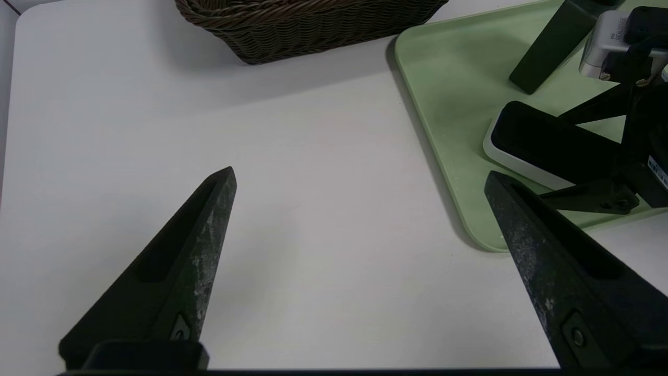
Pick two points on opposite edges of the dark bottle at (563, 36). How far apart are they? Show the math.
True span ≈ 3.4 cm
Edge pixels: (548, 21), (575, 48)
Span in the image = √((575 − 548)² + (48 − 21)²) = 38 px
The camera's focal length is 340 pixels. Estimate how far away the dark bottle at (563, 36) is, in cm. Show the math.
Distance from the camera = focal length × true span / span in the image = 340 × 3.4 / 38 = 30.4 cm
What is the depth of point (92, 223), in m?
0.32
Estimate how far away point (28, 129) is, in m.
0.36
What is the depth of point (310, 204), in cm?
32.6
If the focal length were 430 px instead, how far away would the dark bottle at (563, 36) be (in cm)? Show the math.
Distance from the camera = focal length × true span / span in the image = 430 × 3.4 / 38 = 38.5 cm
